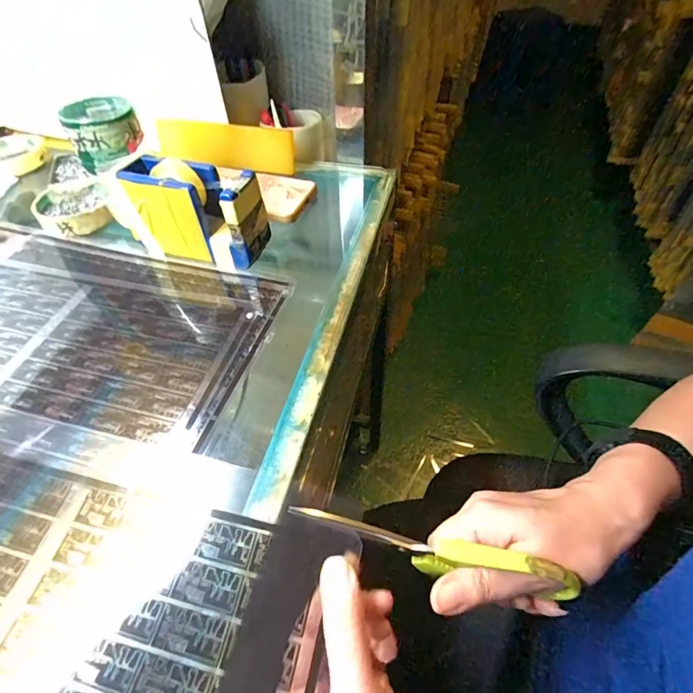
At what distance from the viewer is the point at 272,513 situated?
25.2cm

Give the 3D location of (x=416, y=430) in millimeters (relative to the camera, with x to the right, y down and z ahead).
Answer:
(202, 240, 1157)

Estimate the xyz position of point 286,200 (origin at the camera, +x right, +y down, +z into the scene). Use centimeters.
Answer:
(-6.7, -16.3, 45.2)

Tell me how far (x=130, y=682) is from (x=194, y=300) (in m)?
0.264

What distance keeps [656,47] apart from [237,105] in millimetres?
1487

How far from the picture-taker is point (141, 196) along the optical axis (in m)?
0.362

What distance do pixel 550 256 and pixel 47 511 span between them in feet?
5.552

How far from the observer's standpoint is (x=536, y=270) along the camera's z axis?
5.167ft

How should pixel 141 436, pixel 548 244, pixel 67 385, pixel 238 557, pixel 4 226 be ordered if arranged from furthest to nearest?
pixel 548 244, pixel 4 226, pixel 67 385, pixel 141 436, pixel 238 557

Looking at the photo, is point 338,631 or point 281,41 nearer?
point 338,631

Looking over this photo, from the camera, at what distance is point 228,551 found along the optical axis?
0.222 metres

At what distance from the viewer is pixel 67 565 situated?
22.7 cm

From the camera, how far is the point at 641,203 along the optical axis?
140.3cm

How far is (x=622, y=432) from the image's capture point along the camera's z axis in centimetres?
29.6

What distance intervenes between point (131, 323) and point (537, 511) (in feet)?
1.113

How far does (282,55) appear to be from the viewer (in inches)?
21.60

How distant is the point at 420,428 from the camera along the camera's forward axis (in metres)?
1.158

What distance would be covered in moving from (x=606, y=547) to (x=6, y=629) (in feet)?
1.068

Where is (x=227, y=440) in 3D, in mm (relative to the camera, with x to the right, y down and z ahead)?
(-81, 64, 276)

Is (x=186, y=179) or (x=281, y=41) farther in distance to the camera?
(x=281, y=41)

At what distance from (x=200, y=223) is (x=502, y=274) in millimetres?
1455

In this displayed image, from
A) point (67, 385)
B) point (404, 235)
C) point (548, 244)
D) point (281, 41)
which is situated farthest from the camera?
point (548, 244)

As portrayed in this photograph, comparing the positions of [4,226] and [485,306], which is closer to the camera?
[4,226]
